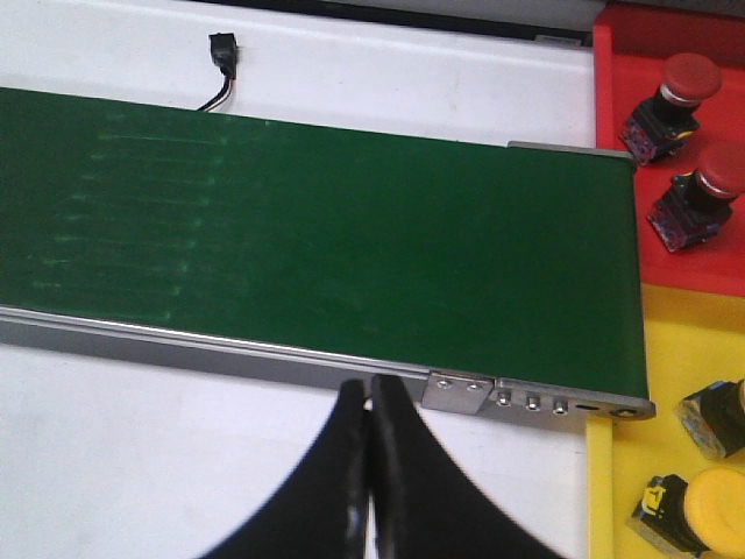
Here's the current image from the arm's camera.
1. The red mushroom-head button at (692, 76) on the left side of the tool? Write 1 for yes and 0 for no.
0
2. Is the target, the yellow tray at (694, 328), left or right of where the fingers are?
Right
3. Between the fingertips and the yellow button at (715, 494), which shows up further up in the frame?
The fingertips
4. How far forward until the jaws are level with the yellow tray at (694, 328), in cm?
Approximately 23.9 cm
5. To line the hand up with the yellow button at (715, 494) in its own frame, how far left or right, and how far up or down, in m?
Right 0.151 m; down 0.116 m
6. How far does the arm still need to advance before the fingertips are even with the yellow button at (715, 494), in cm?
Approximately 11.0 cm
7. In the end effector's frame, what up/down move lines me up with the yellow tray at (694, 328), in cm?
Down 9.8 cm
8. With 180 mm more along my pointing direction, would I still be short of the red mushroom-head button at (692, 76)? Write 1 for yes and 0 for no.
1
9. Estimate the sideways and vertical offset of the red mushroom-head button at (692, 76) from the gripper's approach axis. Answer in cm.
Right 20.2 cm; up 5.5 cm
